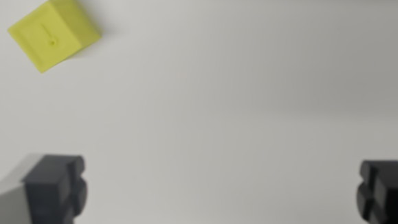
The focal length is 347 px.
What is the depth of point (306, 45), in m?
0.400
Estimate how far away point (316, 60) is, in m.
0.405
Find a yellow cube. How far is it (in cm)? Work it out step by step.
Position in the image: (55, 34)
Opposite edges: (25, 53), (86, 11)
Apparent size = sqrt((86 - 25)^2 + (53 - 11)^2) = 74 px
True size ≈ 7.7 cm
Depth = focal length * true size / apparent size = 347 * 7.7 / 74 = 36.1 cm
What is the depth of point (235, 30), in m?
0.395
